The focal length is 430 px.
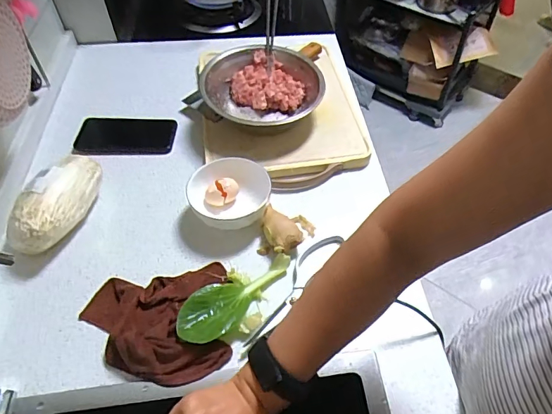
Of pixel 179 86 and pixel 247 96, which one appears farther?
pixel 179 86

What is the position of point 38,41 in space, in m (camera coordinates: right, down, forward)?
(-0.458, -0.319, 0.851)

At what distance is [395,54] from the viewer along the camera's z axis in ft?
6.993

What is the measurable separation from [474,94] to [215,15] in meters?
1.689

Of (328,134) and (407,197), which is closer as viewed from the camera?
(407,197)

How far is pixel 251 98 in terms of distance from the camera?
0.782 m

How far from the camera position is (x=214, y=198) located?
25.57 inches

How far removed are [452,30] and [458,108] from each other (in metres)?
0.415

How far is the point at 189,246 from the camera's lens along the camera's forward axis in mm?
630

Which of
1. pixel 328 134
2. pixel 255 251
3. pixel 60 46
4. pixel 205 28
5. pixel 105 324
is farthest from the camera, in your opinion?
pixel 205 28

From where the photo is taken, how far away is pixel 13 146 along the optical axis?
2.344 ft

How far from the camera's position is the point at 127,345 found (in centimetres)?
49.6

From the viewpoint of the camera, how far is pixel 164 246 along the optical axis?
634 millimetres

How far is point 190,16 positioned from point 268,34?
0.675 ft

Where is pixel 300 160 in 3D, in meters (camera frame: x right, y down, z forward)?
(0.042, -0.077, 0.709)

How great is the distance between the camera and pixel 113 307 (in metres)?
0.564

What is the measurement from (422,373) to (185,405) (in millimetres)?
281

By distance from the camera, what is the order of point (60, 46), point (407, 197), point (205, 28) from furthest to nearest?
point (205, 28), point (60, 46), point (407, 197)

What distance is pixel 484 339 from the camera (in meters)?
0.448

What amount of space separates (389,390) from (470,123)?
1.947m

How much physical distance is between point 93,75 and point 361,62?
1.401 meters

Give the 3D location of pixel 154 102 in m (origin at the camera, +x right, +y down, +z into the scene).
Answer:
(-0.284, -0.246, 1.018)

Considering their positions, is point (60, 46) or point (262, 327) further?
point (60, 46)
